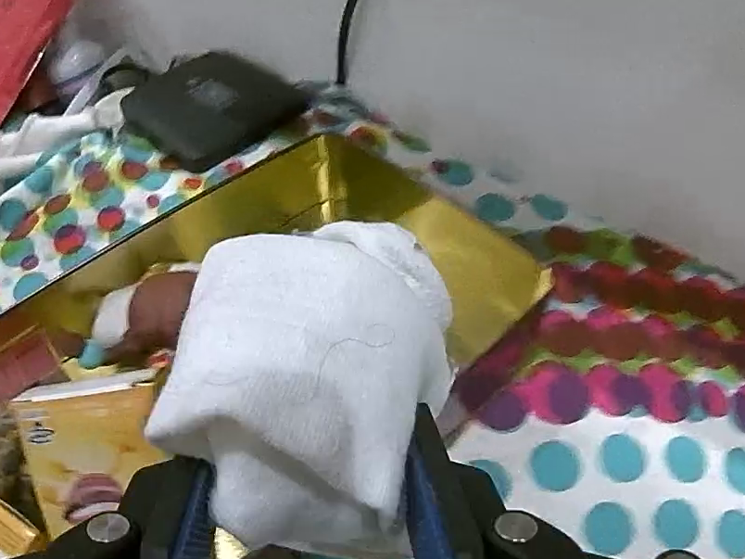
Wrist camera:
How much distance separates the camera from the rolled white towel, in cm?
9.7 centimetres or so.
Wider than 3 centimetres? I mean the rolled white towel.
Yes.
